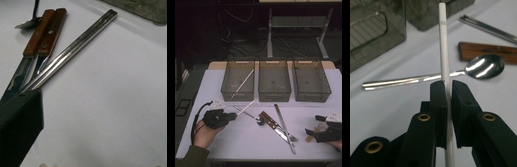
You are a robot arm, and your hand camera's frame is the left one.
The fork at (74,49) lies at a distance from pixel (163,133) of about 5.1 inches.
The direct distance between pixel (96,8) and pixel (11,63) works out to 5.7 inches.
Between pixel (4,116) and the fork at (74,49), the more distant from the lens is the fork at (74,49).
The 3D distance between pixel (4,116) and pixel (153,36) comes to 7.4 inches.
